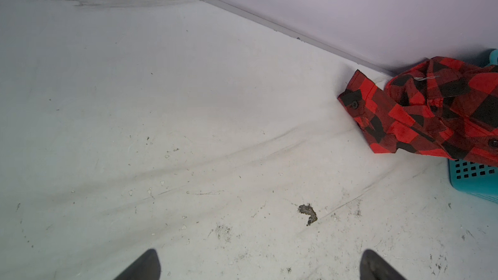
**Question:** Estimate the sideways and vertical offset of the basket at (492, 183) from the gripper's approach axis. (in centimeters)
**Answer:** It's 36.8 cm right and 11.8 cm down.

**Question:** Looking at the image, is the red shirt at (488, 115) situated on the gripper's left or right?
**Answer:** Right, that's it.

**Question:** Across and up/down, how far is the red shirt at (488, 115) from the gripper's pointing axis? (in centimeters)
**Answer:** Shift 34.9 cm right and 2.3 cm down.

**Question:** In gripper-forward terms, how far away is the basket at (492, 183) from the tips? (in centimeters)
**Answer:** I'd say 20.7 cm.

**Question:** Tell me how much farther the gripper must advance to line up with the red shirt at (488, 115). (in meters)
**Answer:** Estimated 0.241 m.

